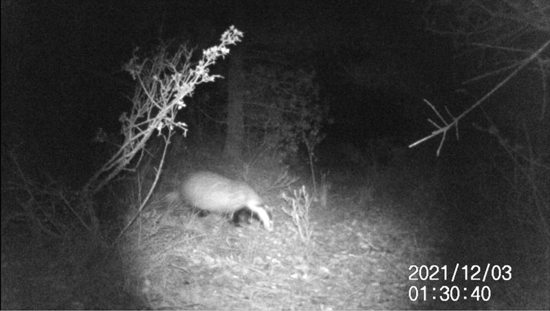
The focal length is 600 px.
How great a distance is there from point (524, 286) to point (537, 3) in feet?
8.17

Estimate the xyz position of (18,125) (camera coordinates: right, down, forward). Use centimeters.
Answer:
(-233, -27, 541)

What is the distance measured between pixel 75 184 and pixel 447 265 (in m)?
3.73

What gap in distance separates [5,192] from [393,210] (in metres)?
4.82

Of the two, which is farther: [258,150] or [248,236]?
[258,150]

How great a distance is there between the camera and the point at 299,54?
8773mm

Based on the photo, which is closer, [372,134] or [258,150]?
[258,150]

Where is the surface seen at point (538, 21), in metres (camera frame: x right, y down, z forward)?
(2.05, -1.04, 4.64)

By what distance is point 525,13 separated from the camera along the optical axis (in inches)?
182

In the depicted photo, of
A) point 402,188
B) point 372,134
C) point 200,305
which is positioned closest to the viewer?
point 200,305

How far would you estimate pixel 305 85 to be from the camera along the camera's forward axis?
26.1ft

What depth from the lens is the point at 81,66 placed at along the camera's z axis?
22.6ft

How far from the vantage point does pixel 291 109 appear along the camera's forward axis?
8.08 metres

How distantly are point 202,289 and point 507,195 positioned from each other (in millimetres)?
4407

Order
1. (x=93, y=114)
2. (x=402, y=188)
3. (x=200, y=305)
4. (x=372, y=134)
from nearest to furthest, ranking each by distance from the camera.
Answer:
(x=200, y=305) → (x=93, y=114) → (x=402, y=188) → (x=372, y=134)

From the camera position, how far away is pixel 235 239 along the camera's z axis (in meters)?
5.92

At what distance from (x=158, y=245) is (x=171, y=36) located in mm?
3435

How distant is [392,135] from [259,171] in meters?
4.70

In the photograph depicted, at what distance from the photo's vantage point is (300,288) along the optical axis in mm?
5039

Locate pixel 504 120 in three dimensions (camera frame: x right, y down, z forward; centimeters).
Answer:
(295, -44, 763)

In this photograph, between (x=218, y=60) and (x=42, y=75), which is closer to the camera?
(x=42, y=75)

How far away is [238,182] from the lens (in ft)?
22.7

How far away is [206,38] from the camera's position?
762cm
